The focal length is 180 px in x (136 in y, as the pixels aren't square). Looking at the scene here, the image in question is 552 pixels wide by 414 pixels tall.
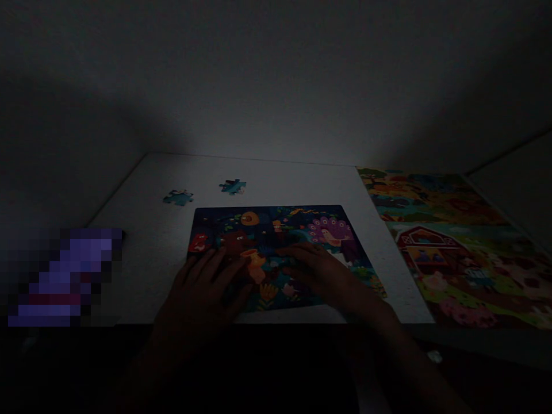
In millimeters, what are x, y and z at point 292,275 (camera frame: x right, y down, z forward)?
(24, 140, 276)

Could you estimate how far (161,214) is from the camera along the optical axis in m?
0.34

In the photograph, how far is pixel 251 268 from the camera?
0.29 meters

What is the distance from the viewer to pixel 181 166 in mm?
441

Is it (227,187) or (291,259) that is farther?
(227,187)

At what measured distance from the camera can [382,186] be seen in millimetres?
474

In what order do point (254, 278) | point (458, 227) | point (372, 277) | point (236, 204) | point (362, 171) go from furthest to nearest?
1. point (362, 171)
2. point (458, 227)
3. point (236, 204)
4. point (372, 277)
5. point (254, 278)

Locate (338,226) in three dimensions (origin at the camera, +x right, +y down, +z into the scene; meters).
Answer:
(0.124, 0.053, 0.366)

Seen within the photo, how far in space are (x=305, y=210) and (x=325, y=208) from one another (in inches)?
1.87

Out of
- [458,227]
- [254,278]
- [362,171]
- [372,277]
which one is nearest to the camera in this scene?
[254,278]

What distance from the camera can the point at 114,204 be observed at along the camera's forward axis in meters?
0.34

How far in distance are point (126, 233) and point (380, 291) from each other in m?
0.45

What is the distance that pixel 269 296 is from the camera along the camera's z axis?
0.863ft

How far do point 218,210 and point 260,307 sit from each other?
230 millimetres

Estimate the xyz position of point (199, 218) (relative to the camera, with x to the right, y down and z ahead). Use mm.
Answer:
(-150, 30, 342)

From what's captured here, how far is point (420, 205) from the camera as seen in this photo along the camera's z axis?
17.56 inches

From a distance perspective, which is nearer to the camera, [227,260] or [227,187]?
[227,260]

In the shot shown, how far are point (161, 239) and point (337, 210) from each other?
0.35 meters

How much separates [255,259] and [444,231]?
16.09 inches

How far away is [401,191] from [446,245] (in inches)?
7.26

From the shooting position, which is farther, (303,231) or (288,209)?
(288,209)

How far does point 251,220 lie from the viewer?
350 millimetres

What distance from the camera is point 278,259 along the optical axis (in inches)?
11.60
